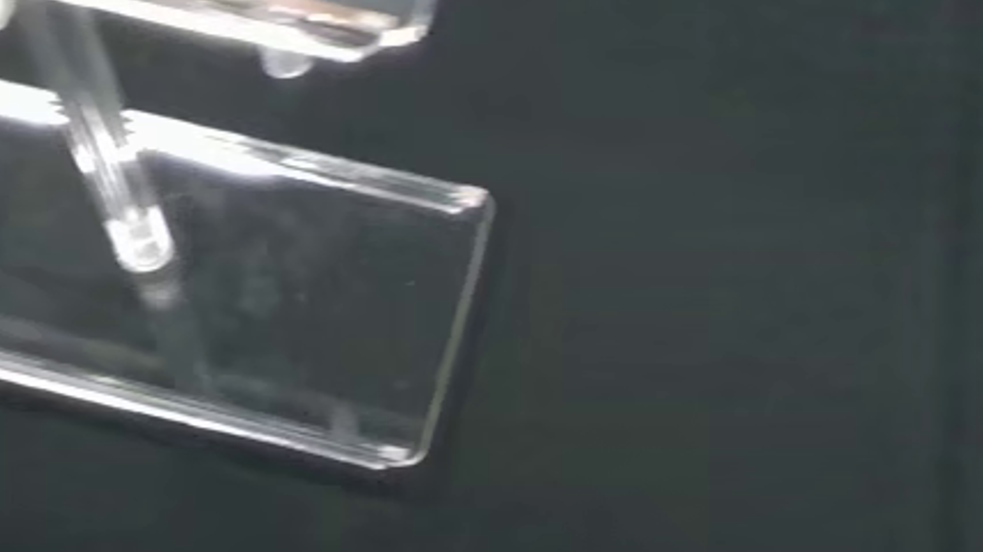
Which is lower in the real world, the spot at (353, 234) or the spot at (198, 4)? The spot at (353, 234).
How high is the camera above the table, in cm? 38 centimetres.
